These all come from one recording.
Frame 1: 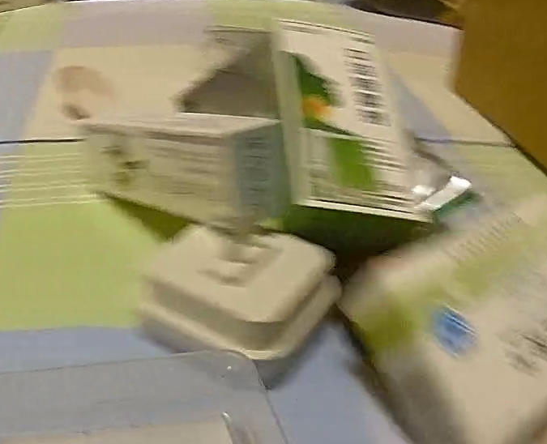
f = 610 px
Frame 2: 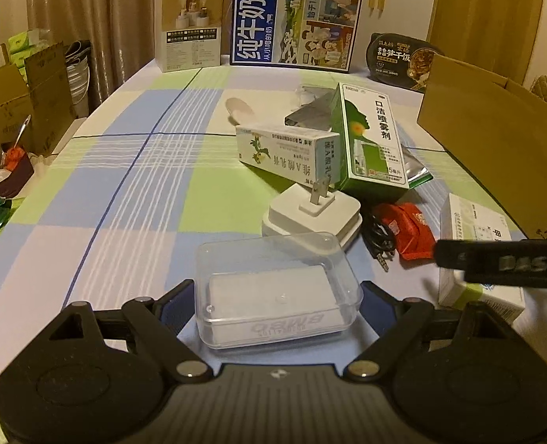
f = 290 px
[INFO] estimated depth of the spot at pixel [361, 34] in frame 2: 41.7 in.
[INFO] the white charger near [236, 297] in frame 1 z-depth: 8.1 in.
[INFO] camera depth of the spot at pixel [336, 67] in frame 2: 23.7 in.
